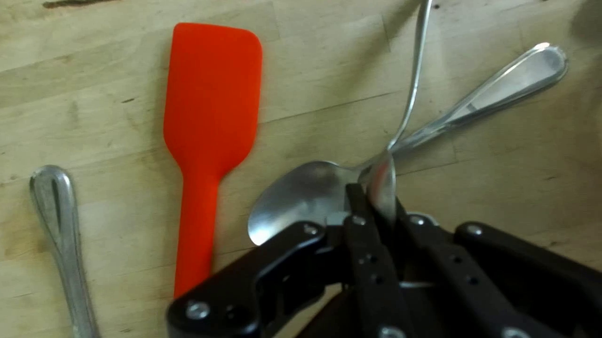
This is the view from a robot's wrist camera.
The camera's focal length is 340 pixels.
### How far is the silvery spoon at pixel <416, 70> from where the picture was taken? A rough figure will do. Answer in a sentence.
The silvery spoon at pixel <416, 70> lies at roughly 0.20 m from the camera.

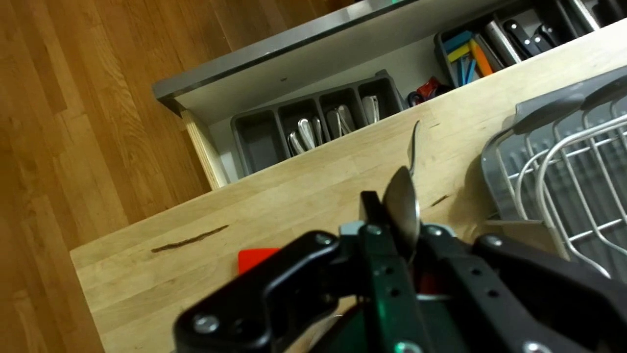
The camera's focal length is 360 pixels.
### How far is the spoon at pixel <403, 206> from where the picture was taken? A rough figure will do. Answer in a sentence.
The spoon at pixel <403, 206> lies at roughly 0.14 m from the camera.

